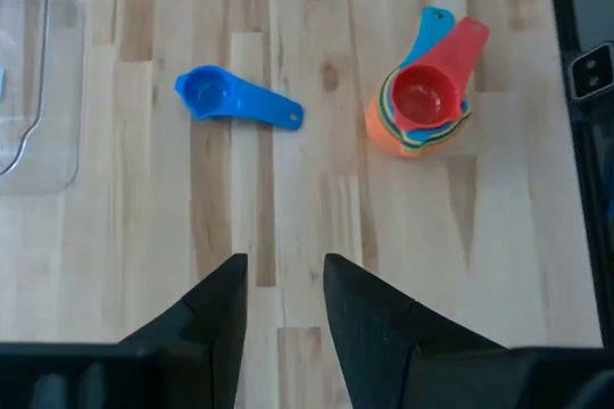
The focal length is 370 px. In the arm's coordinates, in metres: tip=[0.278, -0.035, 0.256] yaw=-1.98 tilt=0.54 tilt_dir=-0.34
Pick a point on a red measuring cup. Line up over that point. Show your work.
Red measuring cup: at (430, 83)
Spot straight below the gripper: (280, 277)
Gap right in the image ≈ 0.141 m
Gap up in the image ≈ 0.175 m
Image right, in the arm's axes = (cos(yaw), sin(yaw)) = (cos(-1.98), sin(-1.98)) = (-0.398, -0.917)
Image up, in the arm's axes = (-sin(yaw), cos(yaw)) = (0.917, -0.398)
Move = gap right × image right + gap up × image up = 0.141 × (-0.398, -0.917) + 0.175 × (0.917, -0.398) = (0.104, -0.199) m
Target = tip + move = (0.278, -0.035) + (0.104, -0.199) = (0.382, -0.234) m
Length of the move = √(0.104² + (-0.199)²) = 0.225 m
Lined up before moving (within 0.02 m)? 0.225 ≥ 0.02, so no
